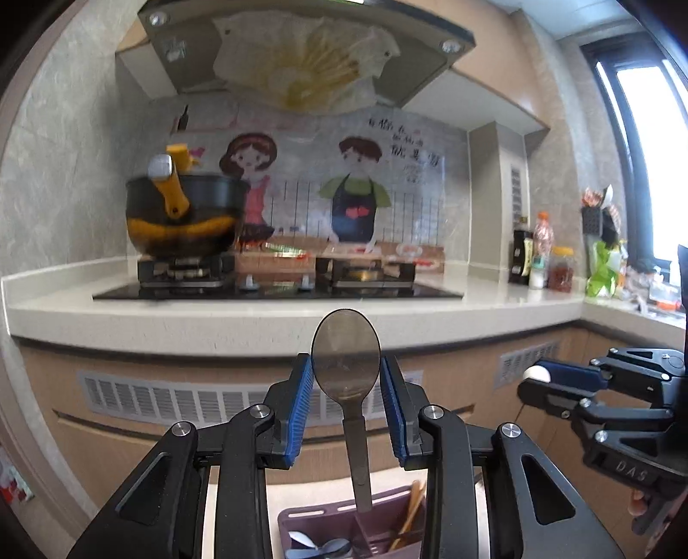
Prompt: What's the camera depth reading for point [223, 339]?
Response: 27.9 cm

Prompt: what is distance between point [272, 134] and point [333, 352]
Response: 86.4 cm

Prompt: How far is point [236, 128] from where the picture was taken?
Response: 71.4 cm

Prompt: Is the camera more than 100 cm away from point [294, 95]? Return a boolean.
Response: false

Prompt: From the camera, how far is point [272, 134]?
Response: 75.2 cm

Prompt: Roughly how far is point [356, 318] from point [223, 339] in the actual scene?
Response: 20.1 cm

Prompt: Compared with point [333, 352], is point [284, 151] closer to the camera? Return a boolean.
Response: false

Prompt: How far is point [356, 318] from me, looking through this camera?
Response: 14.6 cm

